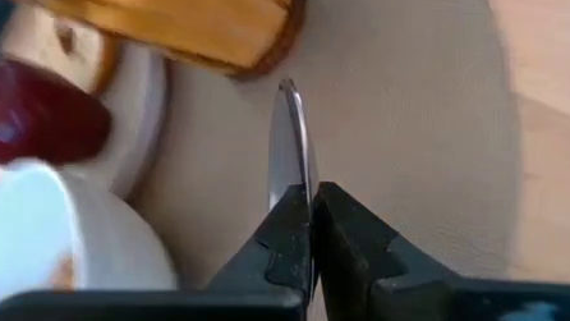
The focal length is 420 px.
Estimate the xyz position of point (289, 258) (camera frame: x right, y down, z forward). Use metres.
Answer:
(0.001, 0.015, 0.067)

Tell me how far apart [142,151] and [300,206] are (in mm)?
183

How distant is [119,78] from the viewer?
290mm

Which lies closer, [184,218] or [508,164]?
[508,164]

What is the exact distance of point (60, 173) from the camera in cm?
16.1

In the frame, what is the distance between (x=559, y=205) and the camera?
122 millimetres

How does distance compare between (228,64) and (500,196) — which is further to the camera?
(228,64)

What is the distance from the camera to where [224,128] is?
0.22 m

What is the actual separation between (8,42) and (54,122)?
1.227 feet

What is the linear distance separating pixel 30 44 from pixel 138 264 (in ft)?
1.38

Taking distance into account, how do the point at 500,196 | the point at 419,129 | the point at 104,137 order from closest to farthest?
the point at 500,196 → the point at 419,129 → the point at 104,137

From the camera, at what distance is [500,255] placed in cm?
12.8

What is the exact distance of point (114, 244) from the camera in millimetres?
149

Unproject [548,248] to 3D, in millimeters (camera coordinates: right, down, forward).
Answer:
(75, 25, 122)

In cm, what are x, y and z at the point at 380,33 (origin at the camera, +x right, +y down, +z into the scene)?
(4.0, -5.3, 17.1)

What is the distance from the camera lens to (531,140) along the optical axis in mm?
129

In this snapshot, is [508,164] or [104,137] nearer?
[508,164]

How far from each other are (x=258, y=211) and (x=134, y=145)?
0.10 metres

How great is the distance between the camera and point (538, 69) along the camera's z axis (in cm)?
13.2

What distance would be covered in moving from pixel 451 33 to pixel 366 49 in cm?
3.5

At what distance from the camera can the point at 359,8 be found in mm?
180

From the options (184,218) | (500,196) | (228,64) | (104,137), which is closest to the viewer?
(500,196)

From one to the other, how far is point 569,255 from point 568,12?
2.93 inches
